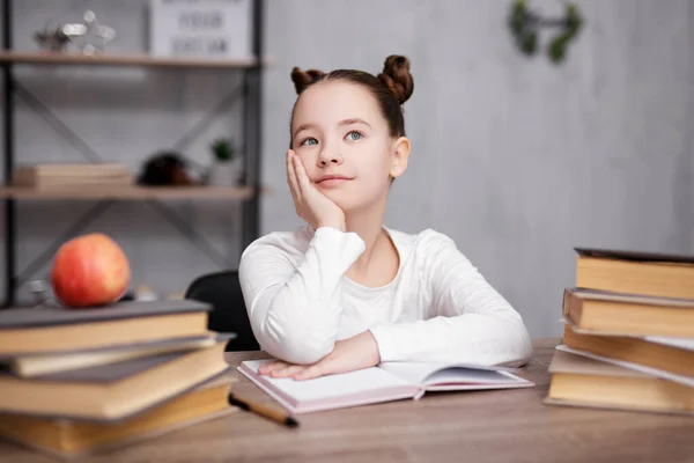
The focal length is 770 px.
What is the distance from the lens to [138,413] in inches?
28.1

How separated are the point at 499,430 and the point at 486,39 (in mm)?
2850

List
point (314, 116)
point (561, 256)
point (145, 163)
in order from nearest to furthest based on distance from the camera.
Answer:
point (314, 116)
point (145, 163)
point (561, 256)

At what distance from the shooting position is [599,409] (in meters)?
0.92

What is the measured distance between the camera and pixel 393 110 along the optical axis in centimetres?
141

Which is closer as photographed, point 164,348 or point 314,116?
point 164,348

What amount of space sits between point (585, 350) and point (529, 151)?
2.64 meters

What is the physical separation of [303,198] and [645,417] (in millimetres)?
595

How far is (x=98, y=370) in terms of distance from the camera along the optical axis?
0.71 metres

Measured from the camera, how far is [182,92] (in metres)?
3.24

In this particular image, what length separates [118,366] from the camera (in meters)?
0.73

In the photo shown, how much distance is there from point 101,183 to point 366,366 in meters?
2.03

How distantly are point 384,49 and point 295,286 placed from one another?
2.47 metres

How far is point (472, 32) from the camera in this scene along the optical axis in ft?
11.2

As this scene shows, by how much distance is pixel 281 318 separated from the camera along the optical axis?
1.06 meters

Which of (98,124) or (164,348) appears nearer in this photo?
(164,348)

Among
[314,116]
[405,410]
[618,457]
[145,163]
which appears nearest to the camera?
[618,457]

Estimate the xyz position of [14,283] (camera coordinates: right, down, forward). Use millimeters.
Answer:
(-1310, 203, 3043)

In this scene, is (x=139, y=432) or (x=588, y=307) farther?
(x=588, y=307)

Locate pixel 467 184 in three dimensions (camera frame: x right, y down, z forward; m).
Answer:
(0.55, -0.21, 3.49)

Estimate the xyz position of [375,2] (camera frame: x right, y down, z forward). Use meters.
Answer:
(0.12, -0.99, 3.36)

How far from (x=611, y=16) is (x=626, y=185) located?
0.78 m

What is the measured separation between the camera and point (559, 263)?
358 cm
